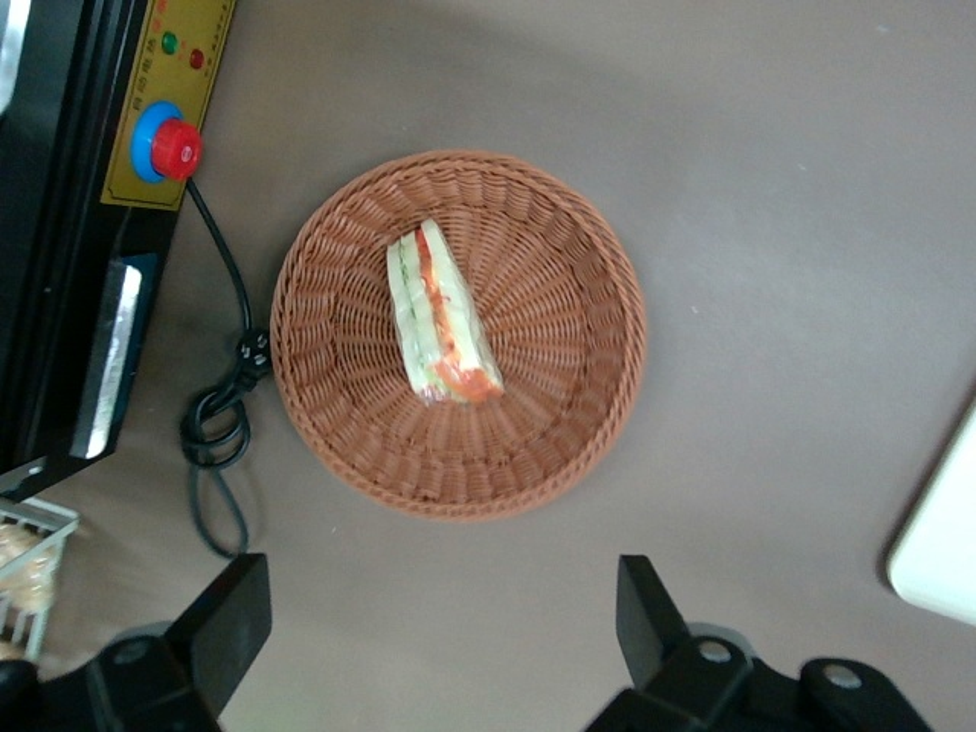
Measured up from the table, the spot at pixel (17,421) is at 13.8 cm.
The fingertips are 36.1 cm off the table.
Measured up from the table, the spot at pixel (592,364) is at 2.1 cm.
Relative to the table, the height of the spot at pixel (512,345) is 2.1 cm.
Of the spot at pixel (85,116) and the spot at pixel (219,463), the spot at pixel (85,116) is higher.
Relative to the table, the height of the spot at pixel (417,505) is 5.5 cm.
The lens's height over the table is 51.0 cm.
